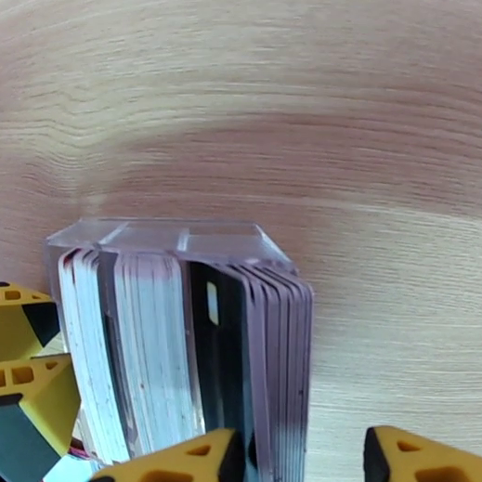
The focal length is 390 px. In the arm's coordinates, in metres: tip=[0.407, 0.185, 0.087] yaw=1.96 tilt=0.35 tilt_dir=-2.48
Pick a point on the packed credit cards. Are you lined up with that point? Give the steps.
Packed credit cards: at (277, 358)
Going straight down, the gripper lands at: (308, 438)
Offset right in the picture ≈ -0.007 m
Offset up in the picture ≈ 0.026 m
Picture right, in the arm's axes = (cos(yaw), sin(yaw)) = (cos(1.96), sin(1.96)) = (-0.379, 0.925)
Picture up, in the arm's axes = (-sin(yaw), cos(yaw)) = (-0.925, -0.379)
Move = offset right × picture right + offset up × picture up = -0.007 × (-0.379, 0.925) + 0.026 × (-0.925, -0.379) = (-0.021, -0.016) m
Goal = tip + move = (0.407, 0.185) + (-0.021, -0.016) = (0.386, 0.169) m
Distance to move = √((-0.021)² + (-0.016)²) = 0.026 m
Lined up (within 0.02 m)? 0.026 ≥ 0.02, so no
